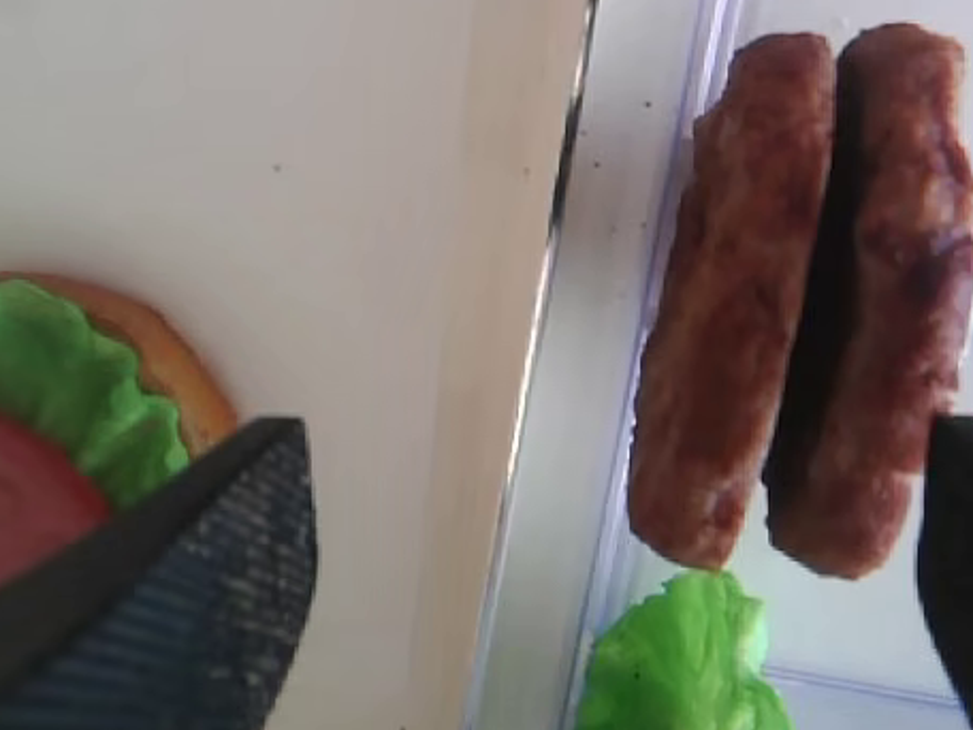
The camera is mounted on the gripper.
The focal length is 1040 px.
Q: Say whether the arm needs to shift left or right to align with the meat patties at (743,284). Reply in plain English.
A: In this image, the meat patties at (743,284) sits on the gripper's right.
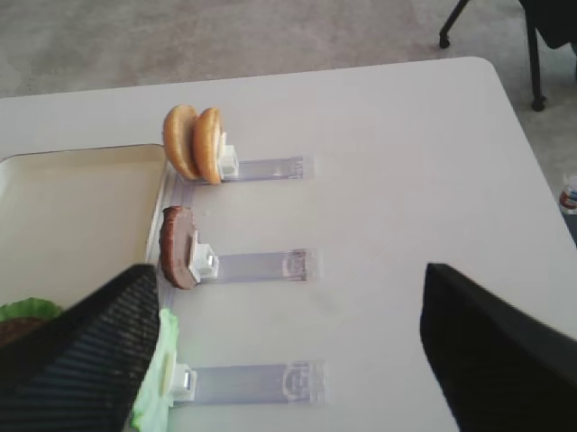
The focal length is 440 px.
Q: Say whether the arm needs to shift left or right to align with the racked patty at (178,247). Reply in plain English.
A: In this image, the racked patty at (178,247) sits on the gripper's left.
